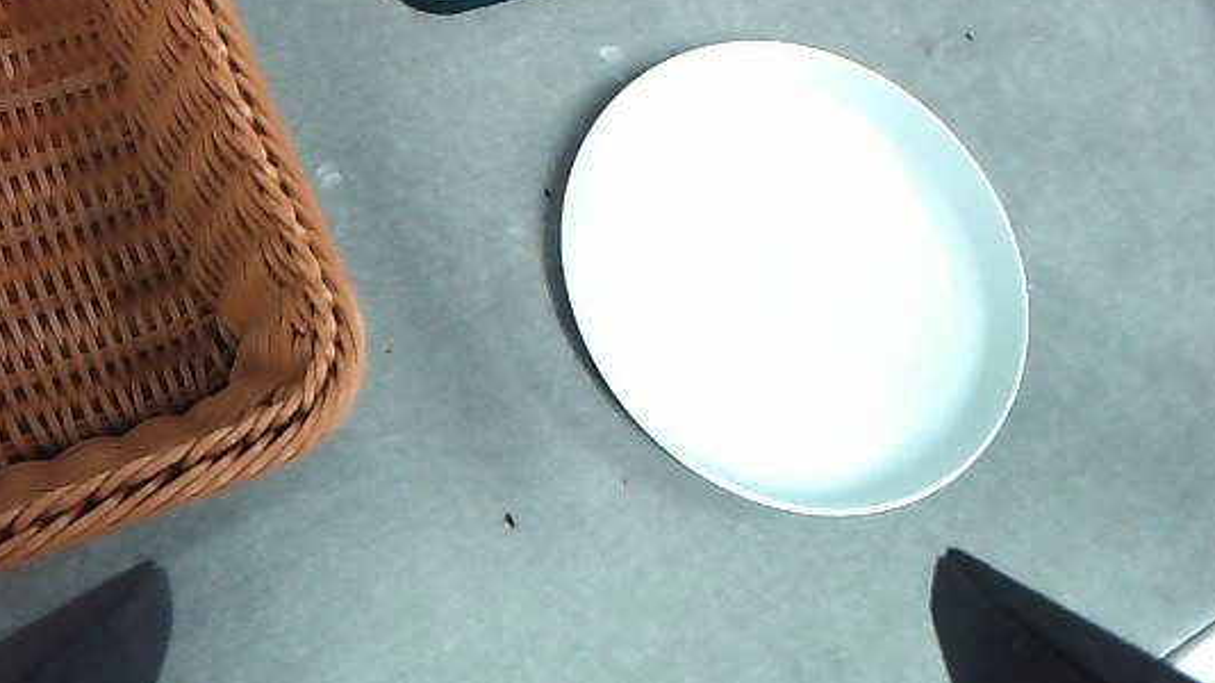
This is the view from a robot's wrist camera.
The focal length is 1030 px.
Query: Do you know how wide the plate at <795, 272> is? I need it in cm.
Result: 19 centimeters, roughly.
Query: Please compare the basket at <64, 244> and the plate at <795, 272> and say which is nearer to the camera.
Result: The basket, I think.
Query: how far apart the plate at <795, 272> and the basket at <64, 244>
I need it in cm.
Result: roughly 26 centimeters
